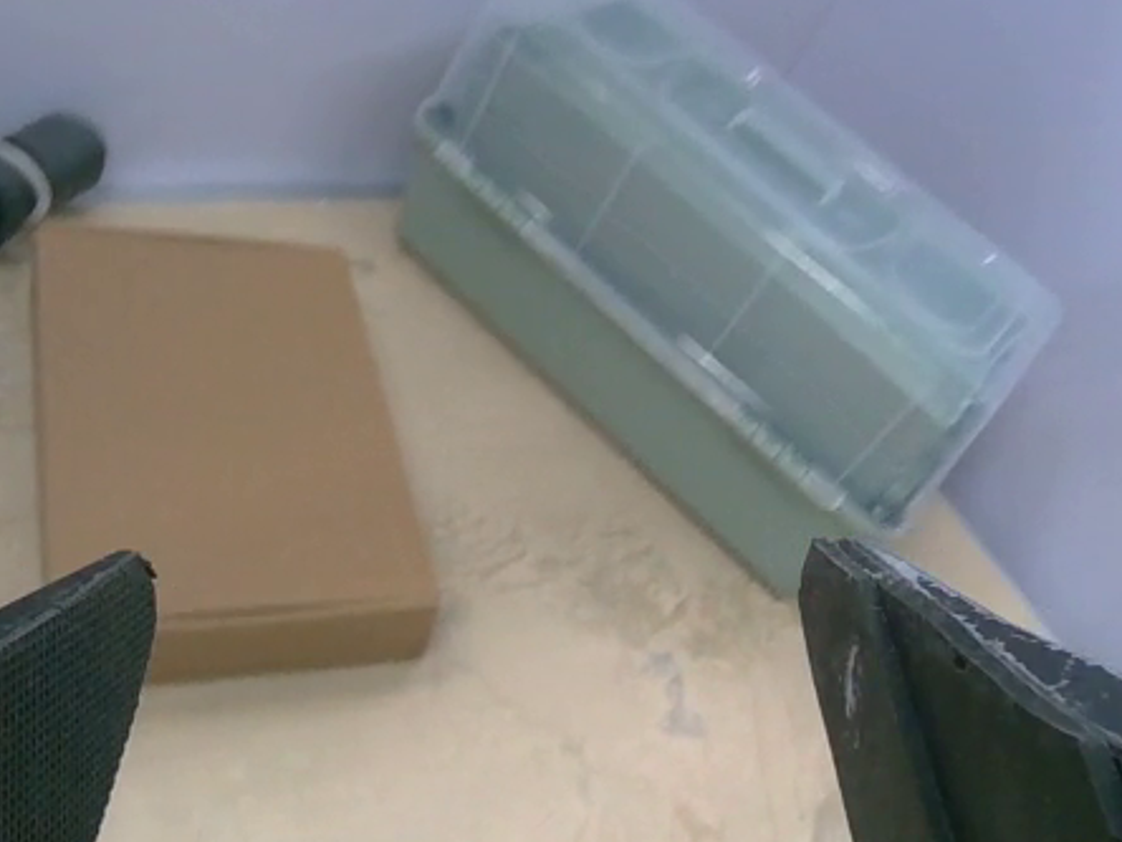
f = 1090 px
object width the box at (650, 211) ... 262 mm
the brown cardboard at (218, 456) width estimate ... 180 mm
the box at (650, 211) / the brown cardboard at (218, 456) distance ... 296 mm
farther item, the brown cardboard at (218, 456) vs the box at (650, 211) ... The box
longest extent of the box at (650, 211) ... 402 mm
